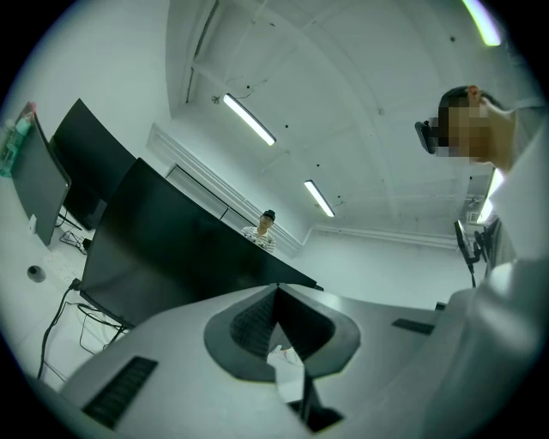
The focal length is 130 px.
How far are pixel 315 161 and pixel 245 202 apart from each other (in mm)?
1910

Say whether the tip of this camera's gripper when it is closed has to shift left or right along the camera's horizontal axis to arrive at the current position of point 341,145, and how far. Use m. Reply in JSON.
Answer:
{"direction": "right", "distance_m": 1.257}

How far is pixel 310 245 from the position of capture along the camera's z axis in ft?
13.983

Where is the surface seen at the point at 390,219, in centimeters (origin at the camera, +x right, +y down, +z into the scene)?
(300.5, -1.8, 268.5)

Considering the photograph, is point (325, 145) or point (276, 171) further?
point (276, 171)

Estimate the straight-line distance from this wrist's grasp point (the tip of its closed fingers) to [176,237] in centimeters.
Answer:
23.7

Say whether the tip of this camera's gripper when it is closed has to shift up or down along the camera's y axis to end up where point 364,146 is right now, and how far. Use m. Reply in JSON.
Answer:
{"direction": "up", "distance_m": 1.353}

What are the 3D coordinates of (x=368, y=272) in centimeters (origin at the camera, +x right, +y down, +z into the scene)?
(222.4, 124.5, 254.7)

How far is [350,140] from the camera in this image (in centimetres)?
189.5

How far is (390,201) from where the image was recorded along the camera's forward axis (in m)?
2.256

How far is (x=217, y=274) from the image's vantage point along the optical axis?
0.880ft

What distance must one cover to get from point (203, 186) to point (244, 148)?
4.870 feet

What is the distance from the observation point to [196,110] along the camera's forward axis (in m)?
2.483

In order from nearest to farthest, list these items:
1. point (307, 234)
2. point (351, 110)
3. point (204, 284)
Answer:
point (204, 284) → point (351, 110) → point (307, 234)

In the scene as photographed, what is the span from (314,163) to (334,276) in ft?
9.492

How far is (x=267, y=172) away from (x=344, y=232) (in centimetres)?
280.0

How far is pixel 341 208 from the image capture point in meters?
3.508

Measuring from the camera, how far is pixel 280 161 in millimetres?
3066

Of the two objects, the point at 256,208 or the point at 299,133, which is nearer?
the point at 299,133

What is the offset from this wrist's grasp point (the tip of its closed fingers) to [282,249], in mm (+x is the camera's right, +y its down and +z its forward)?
(270, 937, 4175)

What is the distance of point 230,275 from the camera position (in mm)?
282

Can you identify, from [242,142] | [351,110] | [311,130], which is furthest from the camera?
[242,142]

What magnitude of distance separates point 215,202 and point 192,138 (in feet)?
5.789

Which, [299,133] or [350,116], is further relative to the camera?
[299,133]

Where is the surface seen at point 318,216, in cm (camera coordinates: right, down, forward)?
(152.5, -11.3, 432.2)

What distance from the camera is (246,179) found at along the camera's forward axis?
130.75 inches

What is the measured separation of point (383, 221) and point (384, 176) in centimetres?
153.8
